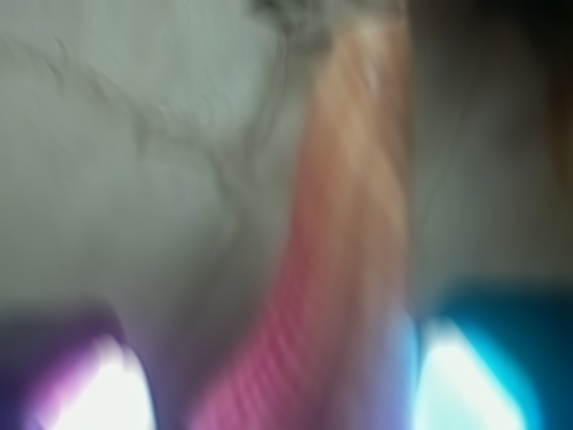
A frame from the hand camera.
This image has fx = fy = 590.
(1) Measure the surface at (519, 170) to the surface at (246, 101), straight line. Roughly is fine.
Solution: 7 centimetres.
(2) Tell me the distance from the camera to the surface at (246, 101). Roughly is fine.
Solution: 15 centimetres.
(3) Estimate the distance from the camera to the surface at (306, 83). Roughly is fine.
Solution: 15 centimetres.
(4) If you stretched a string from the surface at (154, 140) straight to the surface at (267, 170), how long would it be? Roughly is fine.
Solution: 3 centimetres.
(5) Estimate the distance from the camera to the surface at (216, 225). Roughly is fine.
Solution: 15 centimetres.
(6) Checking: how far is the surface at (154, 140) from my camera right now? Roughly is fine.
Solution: 14 centimetres.
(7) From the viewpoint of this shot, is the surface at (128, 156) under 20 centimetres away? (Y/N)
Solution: Y.
